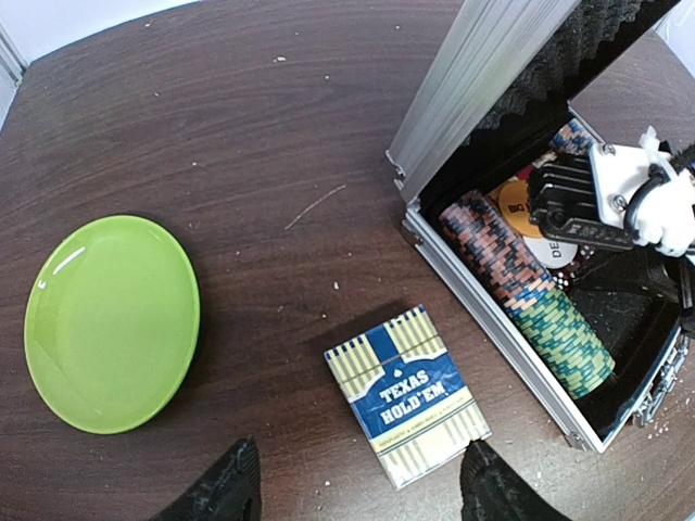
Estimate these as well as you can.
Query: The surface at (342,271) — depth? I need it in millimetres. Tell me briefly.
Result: It's about 242 mm away.
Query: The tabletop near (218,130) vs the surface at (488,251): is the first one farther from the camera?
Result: yes
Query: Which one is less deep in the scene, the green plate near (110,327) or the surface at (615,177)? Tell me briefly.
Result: The surface at (615,177), it seems.
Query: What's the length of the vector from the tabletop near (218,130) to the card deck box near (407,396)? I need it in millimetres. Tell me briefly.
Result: About 251 mm.
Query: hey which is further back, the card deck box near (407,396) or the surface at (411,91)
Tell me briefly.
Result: I think the surface at (411,91).
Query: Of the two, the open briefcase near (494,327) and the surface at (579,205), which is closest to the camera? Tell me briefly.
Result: It's the surface at (579,205).
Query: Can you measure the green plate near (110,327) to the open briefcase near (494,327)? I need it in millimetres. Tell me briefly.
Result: It comes to 257 mm.
